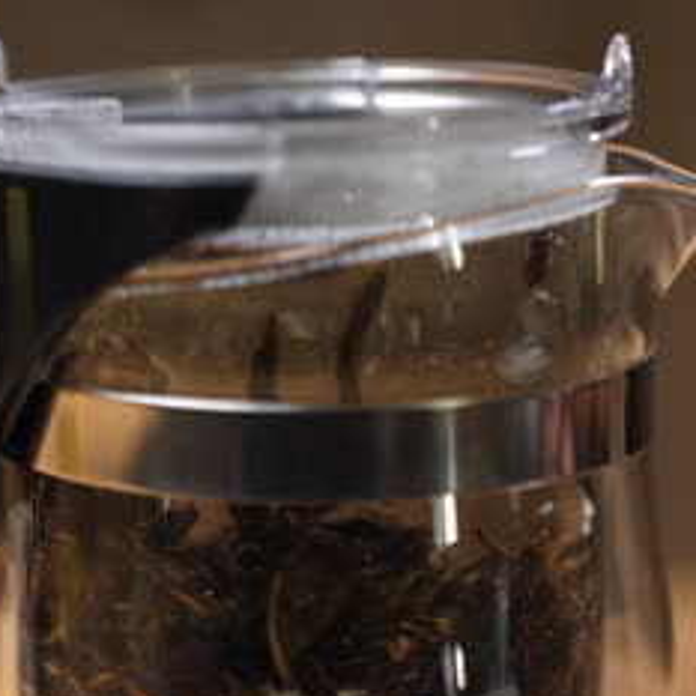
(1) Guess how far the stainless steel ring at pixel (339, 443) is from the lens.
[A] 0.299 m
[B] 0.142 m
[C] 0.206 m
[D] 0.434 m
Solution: [D] 0.434 m
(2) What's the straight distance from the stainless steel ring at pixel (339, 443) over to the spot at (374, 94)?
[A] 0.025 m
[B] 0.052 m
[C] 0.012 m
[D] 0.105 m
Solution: [D] 0.105 m
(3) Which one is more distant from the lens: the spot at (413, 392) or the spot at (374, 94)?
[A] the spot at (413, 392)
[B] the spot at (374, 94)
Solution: [B] the spot at (374, 94)
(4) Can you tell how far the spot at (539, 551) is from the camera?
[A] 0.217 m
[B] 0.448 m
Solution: [B] 0.448 m
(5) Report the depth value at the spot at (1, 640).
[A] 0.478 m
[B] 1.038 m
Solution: [A] 0.478 m
